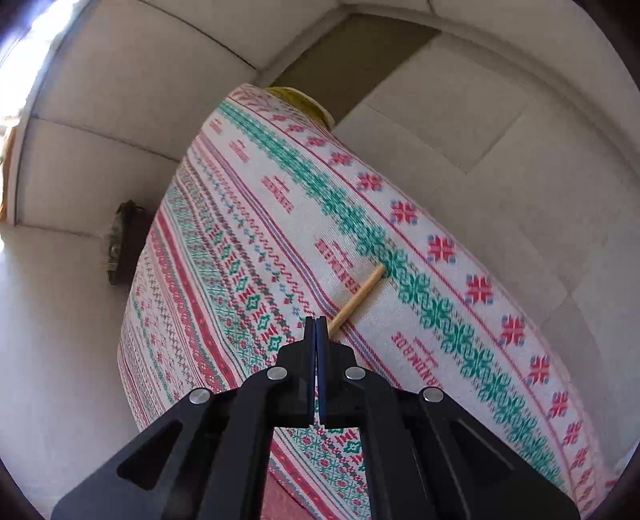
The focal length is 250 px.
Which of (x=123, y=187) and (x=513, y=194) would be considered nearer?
(x=513, y=194)

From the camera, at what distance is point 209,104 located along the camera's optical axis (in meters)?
0.57

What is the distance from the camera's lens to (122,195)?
604mm

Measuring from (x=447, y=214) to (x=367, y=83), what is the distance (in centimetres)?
35.8

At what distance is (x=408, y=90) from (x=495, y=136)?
0.21 metres

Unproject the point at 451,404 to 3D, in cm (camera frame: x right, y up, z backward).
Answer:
(4.0, -4.1, -5.6)

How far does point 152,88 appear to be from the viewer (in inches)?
16.59

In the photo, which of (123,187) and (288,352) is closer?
(288,352)

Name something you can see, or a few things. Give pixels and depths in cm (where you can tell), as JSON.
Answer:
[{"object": "cloth", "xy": [240, 280]}, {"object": "bin", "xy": [120, 239], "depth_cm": 48.5}]

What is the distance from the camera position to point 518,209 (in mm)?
285

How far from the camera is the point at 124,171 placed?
55.1 centimetres

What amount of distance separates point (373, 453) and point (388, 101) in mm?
555

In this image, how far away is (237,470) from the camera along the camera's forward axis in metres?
0.04

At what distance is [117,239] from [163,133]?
0.34 m

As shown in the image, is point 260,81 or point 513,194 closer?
point 513,194

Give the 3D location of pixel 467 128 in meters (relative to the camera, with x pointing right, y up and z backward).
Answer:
(0.272, 0.245, -0.330)

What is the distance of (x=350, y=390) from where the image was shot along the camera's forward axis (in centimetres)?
7.0

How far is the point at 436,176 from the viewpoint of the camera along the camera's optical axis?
0.36m
